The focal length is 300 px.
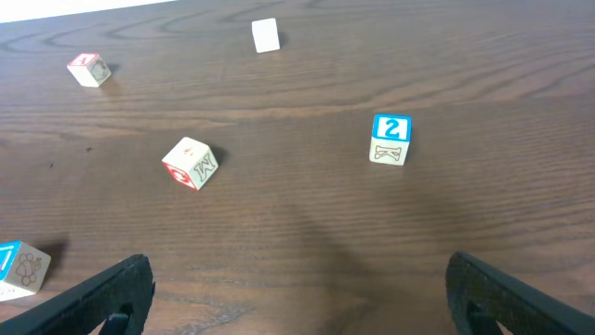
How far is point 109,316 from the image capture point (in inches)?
3.31

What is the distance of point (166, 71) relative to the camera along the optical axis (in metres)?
0.399

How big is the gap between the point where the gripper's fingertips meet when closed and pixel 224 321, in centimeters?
13.1

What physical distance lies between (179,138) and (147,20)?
1.058 feet

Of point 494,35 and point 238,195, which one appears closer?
point 238,195

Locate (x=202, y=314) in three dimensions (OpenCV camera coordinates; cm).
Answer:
(-6.2, 10.0, 20.2)

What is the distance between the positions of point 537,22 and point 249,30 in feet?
1.225

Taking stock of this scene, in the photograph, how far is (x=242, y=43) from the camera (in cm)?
41.9

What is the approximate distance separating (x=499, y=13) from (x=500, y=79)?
0.146 meters

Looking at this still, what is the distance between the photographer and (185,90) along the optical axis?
0.365 metres

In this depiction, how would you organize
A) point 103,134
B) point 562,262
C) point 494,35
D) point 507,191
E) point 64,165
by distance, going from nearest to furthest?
point 562,262 < point 507,191 < point 64,165 < point 103,134 < point 494,35

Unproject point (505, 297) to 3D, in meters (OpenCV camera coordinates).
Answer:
(0.048, 0.030, 0.068)

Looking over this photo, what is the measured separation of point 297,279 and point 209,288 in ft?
0.206

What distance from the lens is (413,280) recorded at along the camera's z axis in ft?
0.654

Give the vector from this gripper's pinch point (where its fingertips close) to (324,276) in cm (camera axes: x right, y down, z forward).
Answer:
(2.1, 4.2, 11.3)

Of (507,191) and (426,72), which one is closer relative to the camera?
(507,191)

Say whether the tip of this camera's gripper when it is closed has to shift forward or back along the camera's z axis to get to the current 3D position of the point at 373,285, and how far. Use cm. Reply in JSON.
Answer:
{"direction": "forward", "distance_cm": 10.6}

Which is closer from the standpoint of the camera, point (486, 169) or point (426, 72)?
point (486, 169)

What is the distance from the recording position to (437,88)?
31.4 cm

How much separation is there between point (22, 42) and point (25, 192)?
0.381m

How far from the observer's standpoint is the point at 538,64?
31.9cm

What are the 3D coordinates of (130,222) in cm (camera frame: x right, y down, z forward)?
(-13.9, 4.8, 25.5)

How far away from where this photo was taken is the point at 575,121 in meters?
0.266

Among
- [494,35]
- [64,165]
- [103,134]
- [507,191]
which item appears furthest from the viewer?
[494,35]

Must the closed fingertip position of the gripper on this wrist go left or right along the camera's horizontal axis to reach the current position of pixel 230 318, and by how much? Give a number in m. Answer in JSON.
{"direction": "left", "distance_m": 0.042}

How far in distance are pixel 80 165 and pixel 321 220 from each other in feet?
0.831

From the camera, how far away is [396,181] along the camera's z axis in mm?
249
